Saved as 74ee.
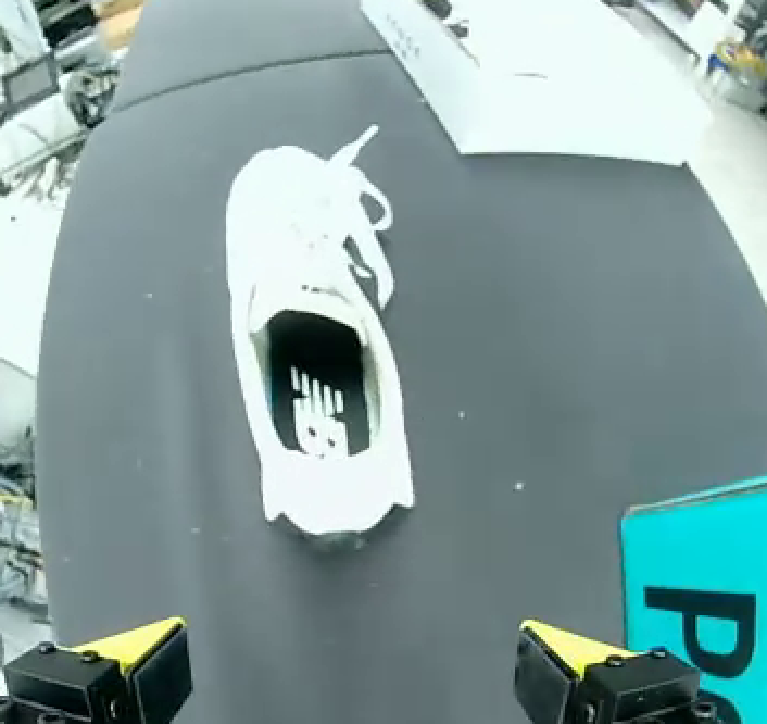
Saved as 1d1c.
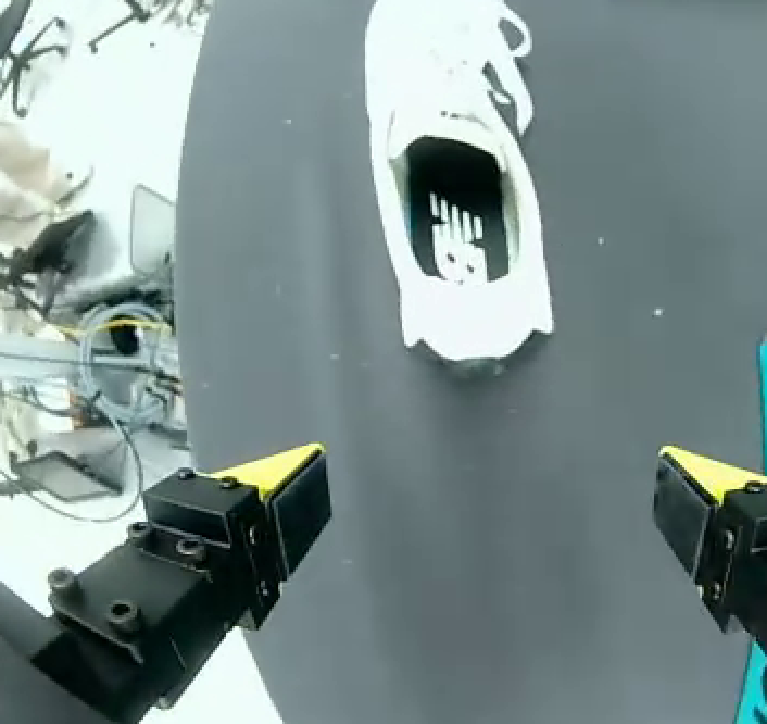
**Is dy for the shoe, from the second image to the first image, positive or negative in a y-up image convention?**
Negative.

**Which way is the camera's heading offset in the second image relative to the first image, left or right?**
Left.

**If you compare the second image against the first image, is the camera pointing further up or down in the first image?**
Up.

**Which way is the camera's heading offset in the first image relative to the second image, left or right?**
Right.

